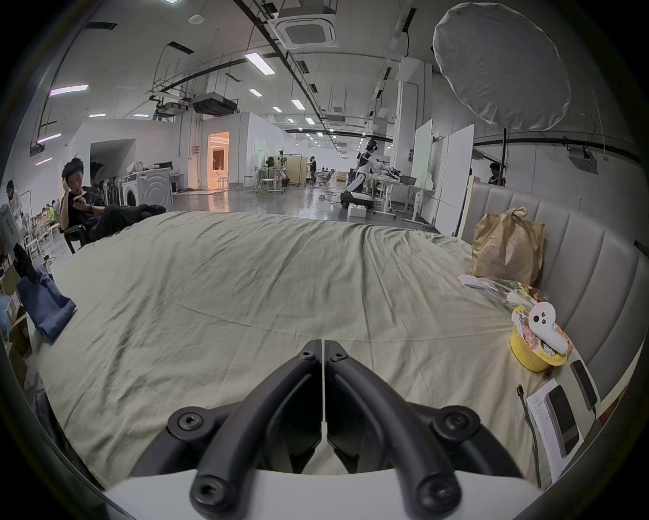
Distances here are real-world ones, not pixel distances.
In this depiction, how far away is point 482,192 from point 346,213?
3.064 metres

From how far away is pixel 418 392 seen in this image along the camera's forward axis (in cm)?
20.6

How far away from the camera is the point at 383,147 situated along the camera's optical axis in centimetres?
587.1

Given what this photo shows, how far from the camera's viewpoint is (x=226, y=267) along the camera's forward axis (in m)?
0.461

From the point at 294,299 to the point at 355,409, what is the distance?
32.7cm

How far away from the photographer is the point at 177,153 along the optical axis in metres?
4.904

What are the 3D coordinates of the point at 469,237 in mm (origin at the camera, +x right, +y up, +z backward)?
(803, 129, -868)

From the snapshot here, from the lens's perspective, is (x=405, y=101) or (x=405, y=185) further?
(x=405, y=101)

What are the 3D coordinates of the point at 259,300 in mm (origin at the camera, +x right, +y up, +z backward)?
(-129, -80, -361)

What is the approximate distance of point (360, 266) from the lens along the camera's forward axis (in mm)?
538

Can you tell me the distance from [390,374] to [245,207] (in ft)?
13.740

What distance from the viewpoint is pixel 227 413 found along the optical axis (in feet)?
0.164

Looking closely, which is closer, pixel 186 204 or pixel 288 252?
pixel 288 252

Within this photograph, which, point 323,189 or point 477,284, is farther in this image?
point 323,189

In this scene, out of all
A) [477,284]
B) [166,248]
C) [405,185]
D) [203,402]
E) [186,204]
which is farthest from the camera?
[186,204]

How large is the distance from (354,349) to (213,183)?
7.836m

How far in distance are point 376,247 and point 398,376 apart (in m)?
0.514

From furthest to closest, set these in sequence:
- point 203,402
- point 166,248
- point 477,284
point 166,248 → point 477,284 → point 203,402

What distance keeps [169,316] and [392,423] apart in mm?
394

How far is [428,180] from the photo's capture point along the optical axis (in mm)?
3175

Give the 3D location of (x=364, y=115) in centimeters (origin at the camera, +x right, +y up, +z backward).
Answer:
(150.4, 543.1, -581.1)

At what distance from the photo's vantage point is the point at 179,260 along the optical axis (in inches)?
18.11

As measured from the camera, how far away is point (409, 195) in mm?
4685
